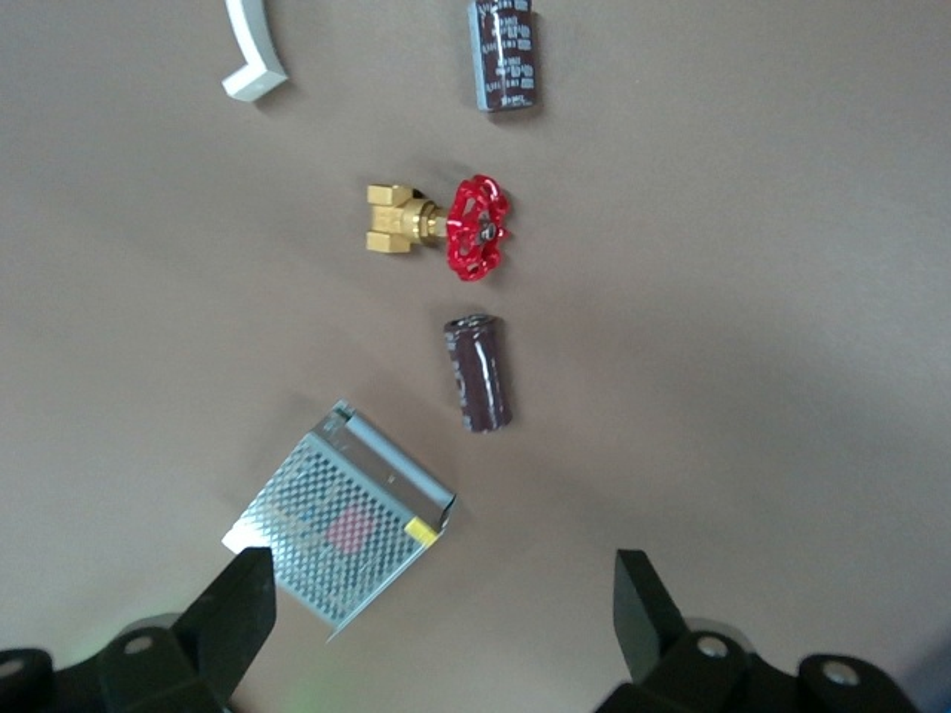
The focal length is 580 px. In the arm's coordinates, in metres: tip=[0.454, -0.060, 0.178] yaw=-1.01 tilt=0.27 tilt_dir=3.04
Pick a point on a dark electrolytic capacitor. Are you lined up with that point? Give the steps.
Dark electrolytic capacitor: pixel (470, 334)
Going straight down, the gripper lands at: (514, 376)
Error right in the picture: about -0.021 m
Error up in the picture: about 0.031 m
Picture right, in the arm's axes = (cos(yaw), sin(yaw)) = (cos(-1.01), sin(-1.01)) = (0.532, -0.847)
Picture up, in the arm's axes = (-sin(yaw), cos(yaw)) = (0.847, 0.532)
Move = error right * picture right + error up * picture up = -0.021 * (0.532, -0.847) + 0.031 * (0.847, 0.532) = (0.015, 0.034) m
New position = tip + move = (0.454, -0.060) + (0.015, 0.034) = (0.469, -0.026) m
Length of the move = sqrt(0.015^2 + 0.034^2) = 0.037 m
Lined up (within 0.02 m)? 0.037 >= 0.02, so no
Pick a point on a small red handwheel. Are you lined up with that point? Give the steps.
Small red handwheel: pixel (477, 230)
Going straight down, the gripper lands at: (514, 376)
Error right in the picture: about -0.013 m
Error up in the picture: about 0.086 m
Picture right, in the arm's axes = (cos(yaw), sin(yaw)) = (cos(-1.01), sin(-1.01)) = (0.532, -0.847)
Picture up, in the arm's axes = (-sin(yaw), cos(yaw)) = (0.847, 0.532)
Move = error right * picture right + error up * picture up = -0.013 * (0.532, -0.847) + 0.086 * (0.847, 0.532) = (0.066, 0.057) m
New position = tip + move = (0.454, -0.060) + (0.066, 0.057) = (0.520, -0.003) m
Length of the move = sqrt(0.066^2 + 0.057^2) = 0.087 m
Lined up (within 0.02 m)? 0.087 >= 0.02, so no
